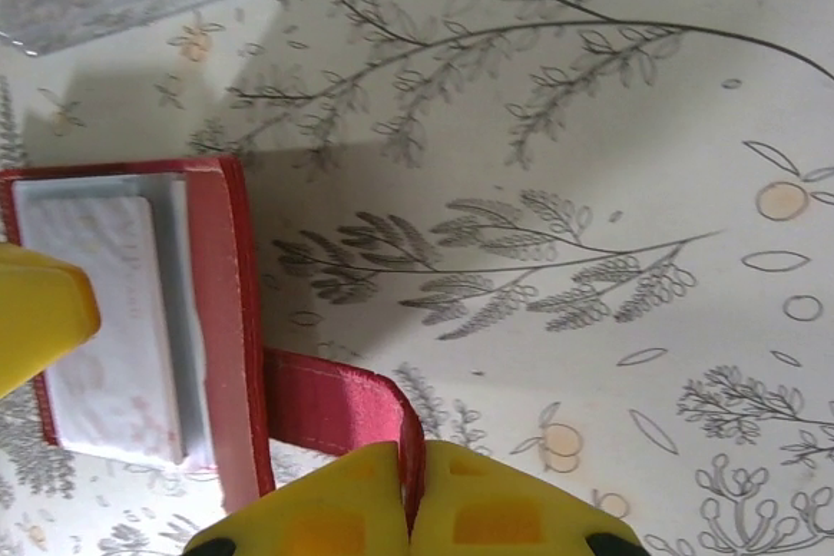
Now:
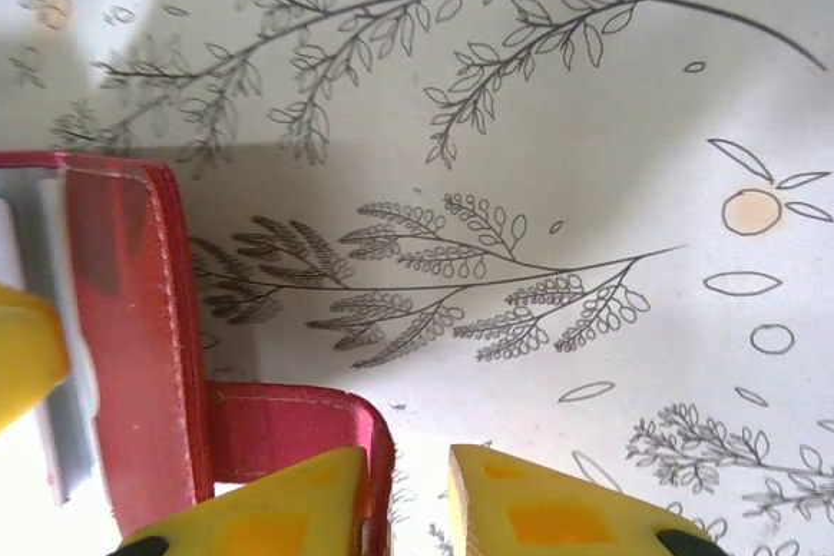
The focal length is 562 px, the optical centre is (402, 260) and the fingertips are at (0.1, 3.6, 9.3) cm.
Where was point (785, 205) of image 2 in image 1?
[811, 195]
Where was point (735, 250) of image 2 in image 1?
[769, 233]
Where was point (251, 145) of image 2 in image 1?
[357, 153]
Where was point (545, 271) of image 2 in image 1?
[606, 254]
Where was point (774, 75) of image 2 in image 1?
[799, 89]
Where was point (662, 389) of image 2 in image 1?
[708, 353]
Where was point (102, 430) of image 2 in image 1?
[208, 389]
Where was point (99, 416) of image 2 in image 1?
[206, 378]
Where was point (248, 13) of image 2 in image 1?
[359, 46]
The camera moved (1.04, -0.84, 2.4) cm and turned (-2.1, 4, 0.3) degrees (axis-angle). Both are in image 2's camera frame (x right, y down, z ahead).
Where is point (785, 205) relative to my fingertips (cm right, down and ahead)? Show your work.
In image 1: (811, 195)
Lens distortion: small
Without the rotation = (811, 195) rotated by (2.1, -4, -0.3) degrees = (755, 176)
Shift in x = 755 - 785 = -30 px
Pixels from centre = 755 - 402 = 353 px
Depth = (focal length × move right - pixels from centre × move ahead) / shift = (562 × 1.04 - 353 × 2.4) / (-30) = (584.48 - 847.2) / (-30) = -262.72 / (-30) = 8.8 cm
Right of the camera = (x - centre x) × depth / focal length = (785 - 402) × 8.8 / 562 = 6.0 cm
Down from the camera = (y - centre y) × depth / focal length = (205 - 260) × 8.8 / 562 = -0.9 cm
Offset = (right, down, depth) - fingertips = (6.0, -0.9, 8.8) - (0.1, 3.6, 9.3) = (5.9, -4.5, -0.5) cm
Between the fingers? no
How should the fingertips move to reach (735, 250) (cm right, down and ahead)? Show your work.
In image 1: (769, 233)
Lens distortion: small
Without the rotation = (769, 233) rotated by (2.1, -4, -0.3) degrees = (716, 212)
Shift in y = 212 - 250 = -38 px
Pixels from centre = 212 - 260 = -48 px
Depth = (focal length × move down - pixels from centre × move ahead) / shift = (562 × (-0.84) - (-48) × 2.4) / (-38) = (-472.08 - (-115.2)) / (-38) = -356.88 / (-38) = 9.4 cm
Right of the camera = (x - centre x) × depth / focal length = (735 - 402) × 9.4 / 562 = 5.6 cm
Down from the camera = (y - centre y) × depth / focal length = (250 - 260) × 9.4 / 562 = -0.2 cm
Offset = (right, down, depth) - fingertips = (5.6, -0.2, 9.4) - (0.1, 3.6, 9.3) = (5.5, -3.8, 0.1) cm
Between the fingers? no
